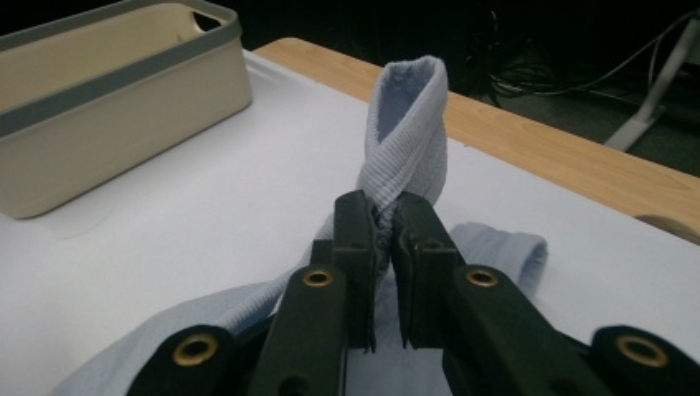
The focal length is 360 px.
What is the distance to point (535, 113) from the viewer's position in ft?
4.885

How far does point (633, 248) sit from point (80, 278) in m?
0.372

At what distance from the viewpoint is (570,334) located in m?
0.192

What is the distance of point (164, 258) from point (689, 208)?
0.389 metres

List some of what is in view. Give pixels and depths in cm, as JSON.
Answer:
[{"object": "cloth", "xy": [408, 134], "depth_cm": 10.5}, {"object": "bin", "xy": [106, 91], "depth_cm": 28.4}]

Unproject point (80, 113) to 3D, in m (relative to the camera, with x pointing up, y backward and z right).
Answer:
(0.067, -0.280, -0.211)

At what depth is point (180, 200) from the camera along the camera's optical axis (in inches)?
11.79

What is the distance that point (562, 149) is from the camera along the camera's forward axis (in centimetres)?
32.7

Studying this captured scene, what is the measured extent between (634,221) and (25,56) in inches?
22.79

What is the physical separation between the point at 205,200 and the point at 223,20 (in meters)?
0.201

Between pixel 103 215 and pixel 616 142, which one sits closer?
pixel 103 215

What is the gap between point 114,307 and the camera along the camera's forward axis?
23.3 cm

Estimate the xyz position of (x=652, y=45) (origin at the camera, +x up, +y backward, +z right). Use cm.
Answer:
(54.8, -128.0, 109.0)

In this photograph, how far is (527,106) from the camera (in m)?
1.533

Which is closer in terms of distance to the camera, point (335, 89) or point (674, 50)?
point (335, 89)

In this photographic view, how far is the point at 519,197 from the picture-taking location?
0.265 m

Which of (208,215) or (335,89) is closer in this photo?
(208,215)

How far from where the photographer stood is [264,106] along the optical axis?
39.3 cm
